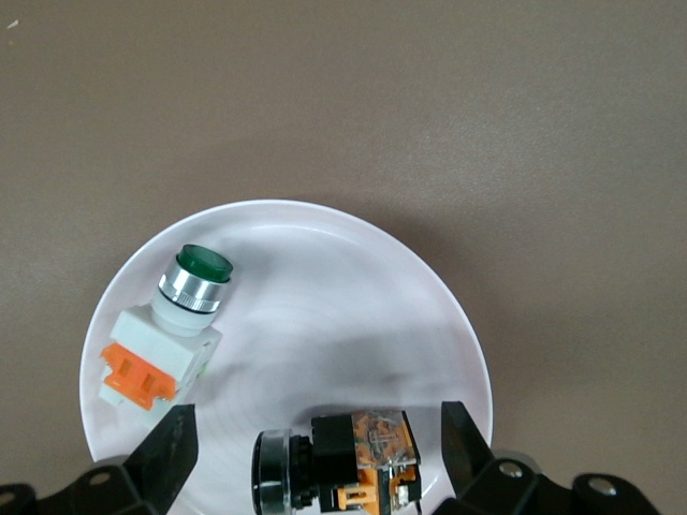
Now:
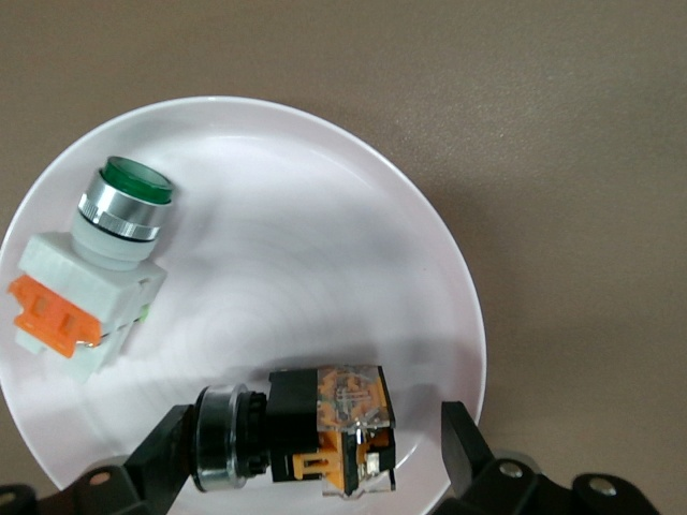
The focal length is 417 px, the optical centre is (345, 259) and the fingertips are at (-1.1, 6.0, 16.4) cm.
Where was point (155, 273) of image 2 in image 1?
[214, 336]
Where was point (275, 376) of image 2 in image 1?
[316, 421]
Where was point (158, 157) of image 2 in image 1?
[218, 240]
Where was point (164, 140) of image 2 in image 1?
[224, 228]
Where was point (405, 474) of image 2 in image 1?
[428, 503]
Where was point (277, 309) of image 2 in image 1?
[315, 362]
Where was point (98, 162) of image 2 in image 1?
[173, 248]
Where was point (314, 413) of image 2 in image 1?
[353, 453]
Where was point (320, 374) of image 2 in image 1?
[354, 420]
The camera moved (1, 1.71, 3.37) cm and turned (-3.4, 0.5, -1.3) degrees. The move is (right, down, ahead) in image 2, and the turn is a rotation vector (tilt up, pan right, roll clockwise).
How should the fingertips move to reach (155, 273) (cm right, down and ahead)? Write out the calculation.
Match in image 1: (214, 336)
Lens distortion: small
Without the rotation = (214, 336) rotated by (3.4, -0.5, 1.3) degrees = (210, 308)
Shift in x = 210 - 155 = 55 px
Pixels from centre = 210 - 345 = -135 px
Depth = (focal length * move right - pixels from centre * move ahead) / shift = (417 * 1 - (-135) * 3.37) / 55 = (417 - (-454.95)) / 55 = 871.95 / 55 = 15.9 cm
Right of the camera = (x - centre x) * depth / focal length = (155 - 345) * 15.9 / 417 = -7.2 cm
Down from the camera = (y - centre y) * depth / focal length = (273 - 259) * 15.9 / 417 = 0.5 cm
Offset = (right, down, depth) - fingertips = (-7.2, 0.5, 15.9) - (-1.1, 6.0, 16.4) = (-6.1, -5.5, -0.5) cm
Would the fingertips close on that exact spot? no
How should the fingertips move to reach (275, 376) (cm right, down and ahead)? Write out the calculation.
Match in image 1: (316, 421)
Lens distortion: small
Without the rotation = (316, 421) rotated by (3.4, -0.5, 1.3) degrees = (310, 393)
Shift in x = 310 - 275 = 35 px
Pixels from centre = 310 - 345 = -35 px
Depth = (focal length * move right - pixels from centre * move ahead) / shift = (417 * 1 - (-35) * 3.37) / 35 = (417 - (-117.95)) / 35 = 534.95 / 35 = 15.3 cm
Right of the camera = (x - centre x) * depth / focal length = (275 - 345) * 15.3 / 417 = -2.6 cm
Down from the camera = (y - centre y) * depth / focal length = (376 - 259) * 15.3 / 417 = 4.3 cm
Offset = (right, down, depth) - fingertips = (-2.6, 4.3, 15.3) - (-1.1, 6.0, 16.4) = (-1.5, -1.7, -1.1) cm
Would the fingertips close on that exact spot? maybe
